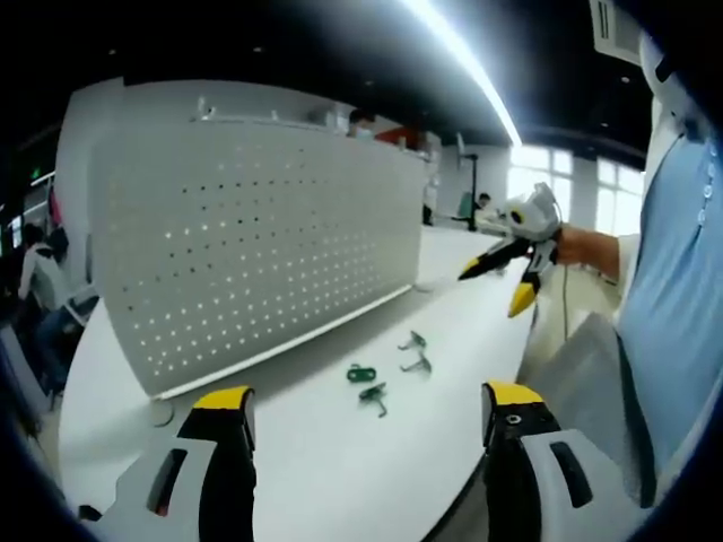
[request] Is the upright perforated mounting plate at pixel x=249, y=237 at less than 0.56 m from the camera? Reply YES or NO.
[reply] YES
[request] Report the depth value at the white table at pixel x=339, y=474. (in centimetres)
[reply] ~18.7 cm
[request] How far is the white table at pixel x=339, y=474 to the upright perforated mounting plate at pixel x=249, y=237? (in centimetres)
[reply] ~31.9 cm
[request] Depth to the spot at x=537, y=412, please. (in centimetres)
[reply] ~6.5 cm
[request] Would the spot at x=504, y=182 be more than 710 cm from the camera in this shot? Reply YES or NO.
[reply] NO
